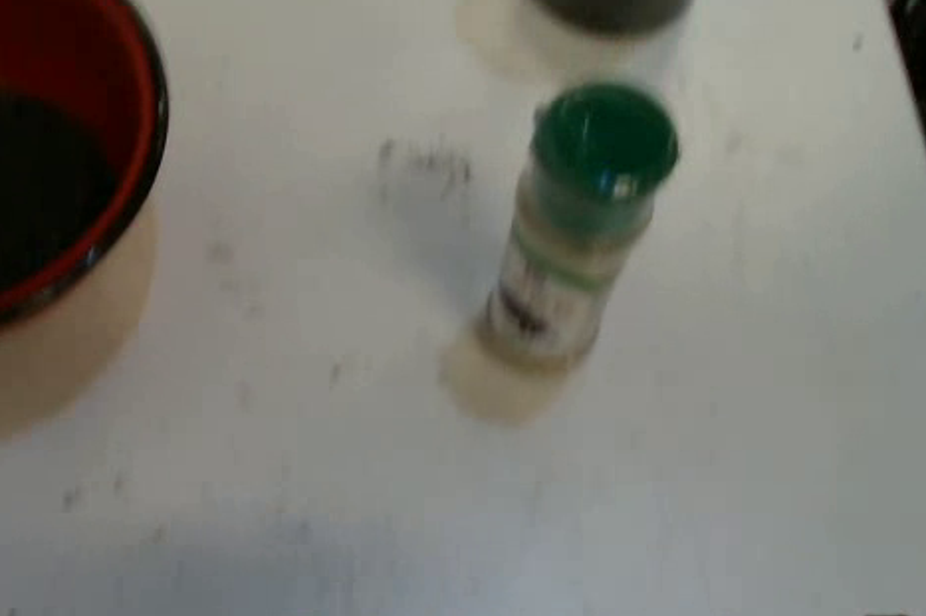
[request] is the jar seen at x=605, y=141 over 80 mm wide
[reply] nope
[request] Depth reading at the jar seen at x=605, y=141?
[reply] Depth: 316 mm.
